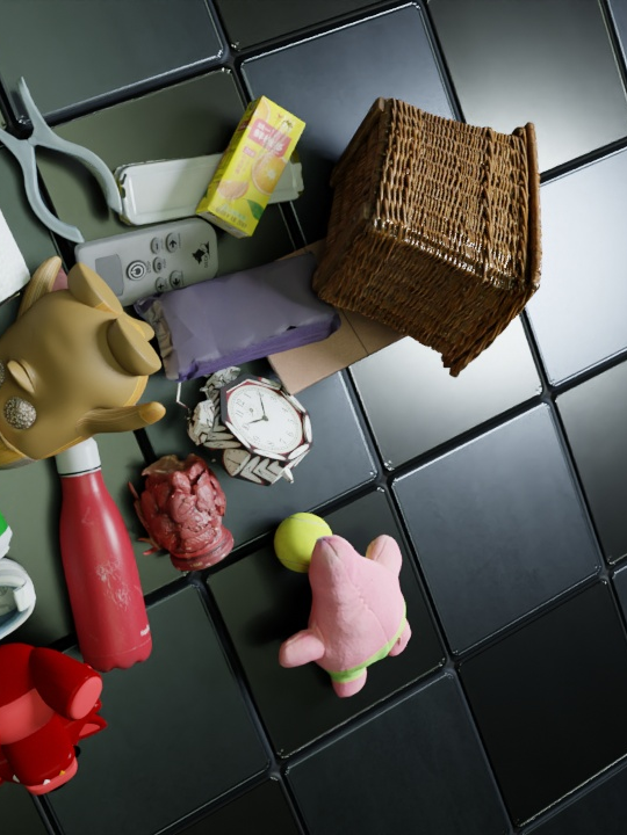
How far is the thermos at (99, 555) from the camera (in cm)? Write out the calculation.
Opposite edges: (76, 444), (124, 669)
Actual span across the view ≈ 23.5 cm
Span in the image = √((124 - 76)² + (669 - 444)²) = 230 px
Focal length ≈ 1070 px
Distance from the camera = focal length · actual span / span in the image = 1070 · 23.5 / 230 = 109.3 cm
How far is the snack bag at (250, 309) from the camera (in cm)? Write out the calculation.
Opposite edges: (161, 362), (334, 309)
Actual span across the view ≈ 18.8 cm
Span in the image = √((334 - 161)² + (362 - 309)²) = 181 px
Distance from the camera = focal length · actual span / span in the image = 1070 · 18.8 / 181 = 111.1 cm
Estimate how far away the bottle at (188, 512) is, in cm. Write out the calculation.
Opposite edges: (169, 454), (194, 571)
Actual span across the view ≈ 12.4 cm
Span in the image = √((194 - 169)² + (571 - 454)²) = 120 px
Distance from the camera = focal length · actual span / span in the image = 1070 · 12.4 / 120 = 110.6 cm
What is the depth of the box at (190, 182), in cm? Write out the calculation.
Opposite edges: (121, 196), (301, 173)
Actual span across the view ≈ 19.2 cm
Span in the image = √((301 - 121)² + (196 - 173)²) = 181 px
Distance from the camera = focal length · actual span / span in the image = 1070 · 19.2 / 181 = 113.5 cm
